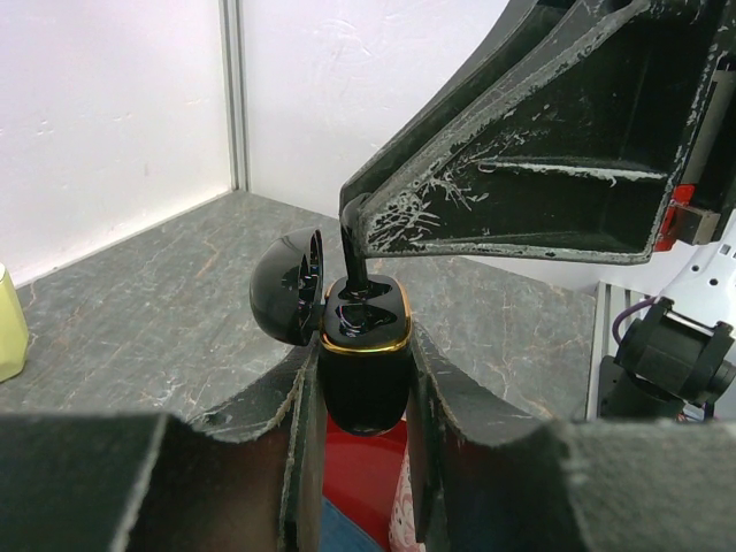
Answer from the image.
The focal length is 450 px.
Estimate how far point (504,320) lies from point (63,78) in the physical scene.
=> 67.9 cm
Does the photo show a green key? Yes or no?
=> no
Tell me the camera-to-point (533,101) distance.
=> 11.1 cm
